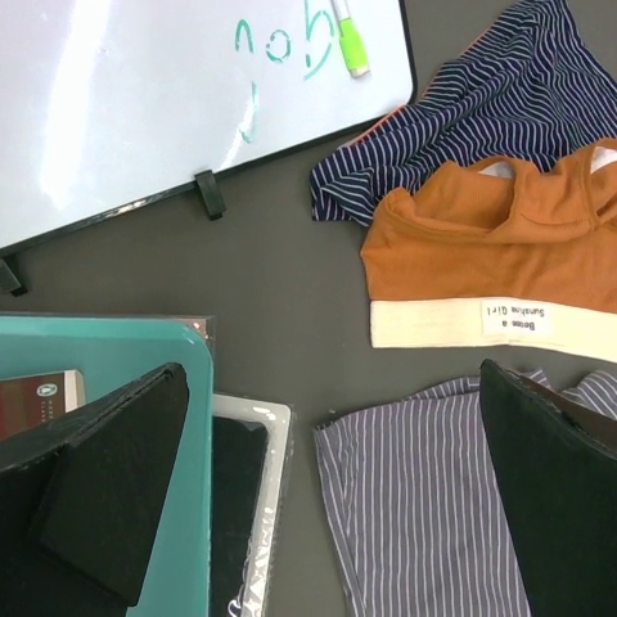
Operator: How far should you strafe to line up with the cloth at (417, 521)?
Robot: Right: 6.3 cm
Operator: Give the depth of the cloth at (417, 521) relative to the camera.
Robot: 35.8 cm
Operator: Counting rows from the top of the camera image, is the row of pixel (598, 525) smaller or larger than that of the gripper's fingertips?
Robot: Larger
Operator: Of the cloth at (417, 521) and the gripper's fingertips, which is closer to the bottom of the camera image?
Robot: The cloth at (417, 521)
